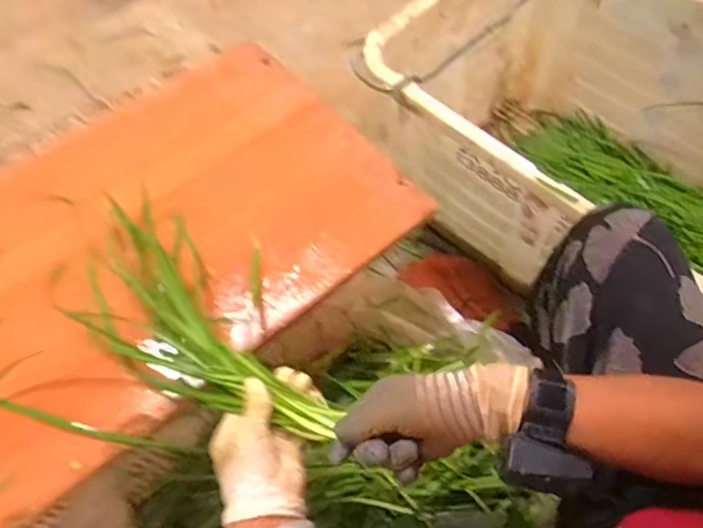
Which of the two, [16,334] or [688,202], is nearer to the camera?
[16,334]

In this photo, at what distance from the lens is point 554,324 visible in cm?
56.7

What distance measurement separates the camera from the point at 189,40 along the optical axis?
1407mm

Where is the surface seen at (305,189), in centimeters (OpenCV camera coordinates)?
(-5.2, -8.8, 68.3)

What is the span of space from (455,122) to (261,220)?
0.278 metres

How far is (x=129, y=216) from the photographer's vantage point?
673mm

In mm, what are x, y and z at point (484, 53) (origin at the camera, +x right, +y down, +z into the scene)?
(259, -400, 1055)

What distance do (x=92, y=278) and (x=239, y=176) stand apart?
0.199 metres

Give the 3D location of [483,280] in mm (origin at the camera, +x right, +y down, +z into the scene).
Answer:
(237, 30, 958)

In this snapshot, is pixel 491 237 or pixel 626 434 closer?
pixel 626 434

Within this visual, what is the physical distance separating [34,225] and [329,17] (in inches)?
38.36

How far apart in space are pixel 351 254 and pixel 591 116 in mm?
777

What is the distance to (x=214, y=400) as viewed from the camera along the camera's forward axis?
52.1 cm

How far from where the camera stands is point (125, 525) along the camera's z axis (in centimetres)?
60.5

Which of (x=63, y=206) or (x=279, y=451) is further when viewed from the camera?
(x=63, y=206)

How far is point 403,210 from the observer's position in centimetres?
63.3

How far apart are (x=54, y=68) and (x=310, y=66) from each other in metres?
0.591

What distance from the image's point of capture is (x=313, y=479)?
2.026 ft

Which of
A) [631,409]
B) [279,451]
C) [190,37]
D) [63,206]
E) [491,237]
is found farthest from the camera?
[190,37]

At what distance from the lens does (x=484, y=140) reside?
0.698m

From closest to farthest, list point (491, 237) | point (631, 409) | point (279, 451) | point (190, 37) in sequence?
point (631, 409), point (279, 451), point (491, 237), point (190, 37)

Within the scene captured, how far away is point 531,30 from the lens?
1.085 m

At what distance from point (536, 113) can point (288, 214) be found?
767mm
